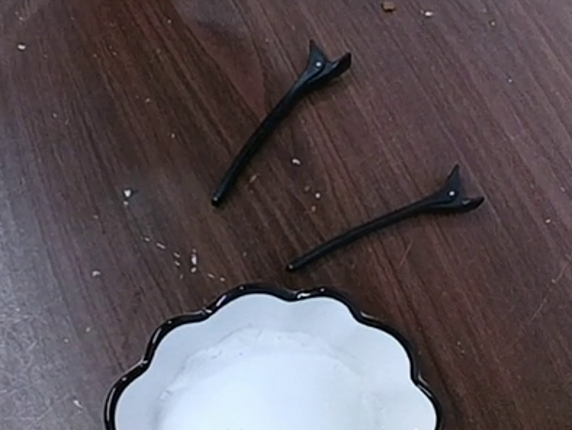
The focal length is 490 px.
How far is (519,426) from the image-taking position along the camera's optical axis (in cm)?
23.9

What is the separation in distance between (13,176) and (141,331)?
10.9cm

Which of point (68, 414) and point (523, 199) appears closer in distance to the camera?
point (68, 414)

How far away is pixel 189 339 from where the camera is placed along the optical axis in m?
0.193

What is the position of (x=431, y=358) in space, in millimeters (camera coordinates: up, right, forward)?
(-75, 77, 244)

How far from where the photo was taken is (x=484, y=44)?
12.29 inches

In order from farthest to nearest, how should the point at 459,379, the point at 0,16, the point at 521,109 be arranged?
the point at 521,109 > the point at 0,16 > the point at 459,379

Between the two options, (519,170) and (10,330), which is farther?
(519,170)

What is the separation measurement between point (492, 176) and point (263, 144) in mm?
139

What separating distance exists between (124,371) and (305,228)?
0.379 ft

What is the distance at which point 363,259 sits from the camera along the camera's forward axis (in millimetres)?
253

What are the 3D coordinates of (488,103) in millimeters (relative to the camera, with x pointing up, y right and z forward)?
(72, 132, 296)

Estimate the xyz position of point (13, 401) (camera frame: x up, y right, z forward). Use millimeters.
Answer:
(-92, -133, 205)

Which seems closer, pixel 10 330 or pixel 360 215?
pixel 10 330

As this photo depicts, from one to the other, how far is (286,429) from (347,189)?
0.127 m

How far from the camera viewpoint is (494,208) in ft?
0.901

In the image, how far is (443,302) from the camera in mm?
253

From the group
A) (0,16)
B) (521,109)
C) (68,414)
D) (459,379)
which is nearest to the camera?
(68,414)

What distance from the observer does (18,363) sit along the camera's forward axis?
211 millimetres

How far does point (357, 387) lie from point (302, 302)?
0.050 metres

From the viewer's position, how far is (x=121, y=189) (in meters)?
0.244

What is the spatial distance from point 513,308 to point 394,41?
0.590 ft

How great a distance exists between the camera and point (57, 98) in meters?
0.253
